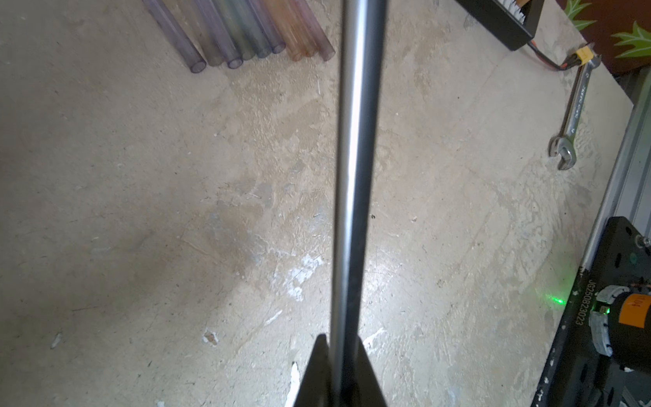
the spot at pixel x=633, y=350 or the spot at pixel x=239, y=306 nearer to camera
spot at pixel x=239, y=306
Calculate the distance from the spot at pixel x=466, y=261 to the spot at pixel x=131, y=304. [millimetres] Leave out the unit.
229
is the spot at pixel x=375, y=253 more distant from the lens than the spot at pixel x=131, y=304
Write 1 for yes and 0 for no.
1
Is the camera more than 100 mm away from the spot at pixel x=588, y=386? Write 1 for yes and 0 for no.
1
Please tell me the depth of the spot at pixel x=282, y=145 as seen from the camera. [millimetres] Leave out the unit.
176
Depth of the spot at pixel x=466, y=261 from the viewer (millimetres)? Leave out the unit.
209
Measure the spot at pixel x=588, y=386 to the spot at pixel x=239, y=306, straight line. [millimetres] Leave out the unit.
309
